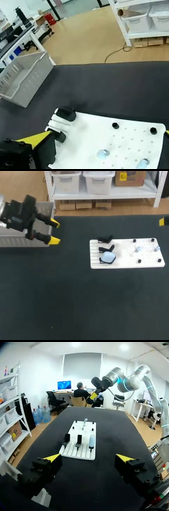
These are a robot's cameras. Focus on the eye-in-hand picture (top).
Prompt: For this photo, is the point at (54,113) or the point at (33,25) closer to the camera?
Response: Of the point at (33,25) and the point at (54,113), the one nearer the lens is the point at (54,113).

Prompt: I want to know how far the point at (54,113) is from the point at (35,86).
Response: The real-world distance between the point at (54,113) and the point at (35,86) is approximately 18.3 cm.

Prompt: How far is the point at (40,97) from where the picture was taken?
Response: The point at (40,97) has a depth from the camera of 53.3 cm.

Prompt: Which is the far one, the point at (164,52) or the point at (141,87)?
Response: Of the pair the point at (164,52) and the point at (141,87), the one farther out is the point at (164,52).

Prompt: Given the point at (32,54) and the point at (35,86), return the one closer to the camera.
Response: Of the point at (32,54) and the point at (35,86), the lower depth value goes to the point at (35,86).

